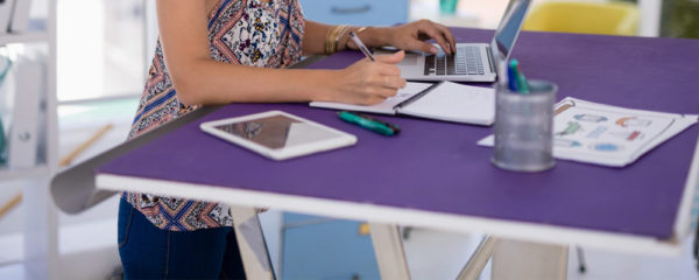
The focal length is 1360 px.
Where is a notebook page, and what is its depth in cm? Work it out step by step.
Location: (382, 105)
Opposite edges: (311, 106), (431, 84)
Apparent size = √((431 - 311)² + (106 - 84)²) = 122 px
Physical size ≈ 18.7 cm
Depth = focal length · physical size / apparent size = 1360 · 18.7 / 122 = 208.5 cm
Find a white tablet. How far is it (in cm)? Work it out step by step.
Location: (279, 134)
Opposite edges: (199, 126), (355, 141)
Apparent size = √((355 - 199)² + (141 - 126)²) = 157 px
Physical size ≈ 21.3 cm
Depth = focal length · physical size / apparent size = 1360 · 21.3 / 157 = 184.5 cm
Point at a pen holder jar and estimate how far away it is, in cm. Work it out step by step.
Location: (524, 127)
Opposite edges: (521, 170), (529, 81)
Apparent size = √((529 - 521)² + (170 - 81)²) = 89 px
Physical size ≈ 11.4 cm
Depth = focal length · physical size / apparent size = 1360 · 11.4 / 89 = 174.2 cm
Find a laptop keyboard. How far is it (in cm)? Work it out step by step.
Location: (456, 62)
Opposite edges: (425, 65), (481, 60)
Apparent size = √((481 - 425)² + (65 - 60)²) = 56 px
Physical size ≈ 9.7 cm
Depth = focal length · physical size / apparent size = 1360 · 9.7 / 56 = 235.6 cm
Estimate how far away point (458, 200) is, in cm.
163.9
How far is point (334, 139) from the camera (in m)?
1.815
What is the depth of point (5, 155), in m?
3.028
